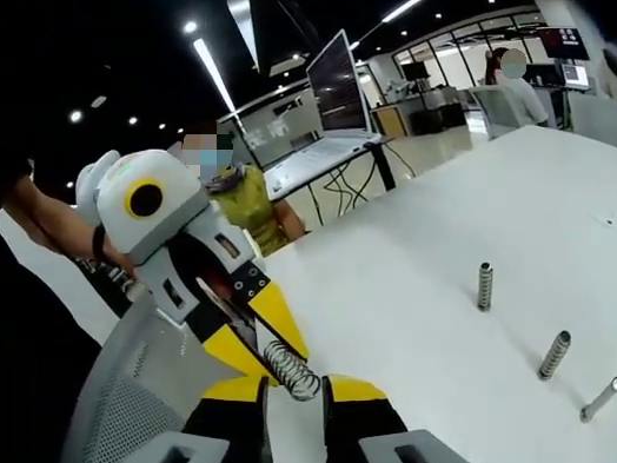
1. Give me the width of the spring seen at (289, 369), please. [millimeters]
16 mm
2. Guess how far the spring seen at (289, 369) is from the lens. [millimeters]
121 mm
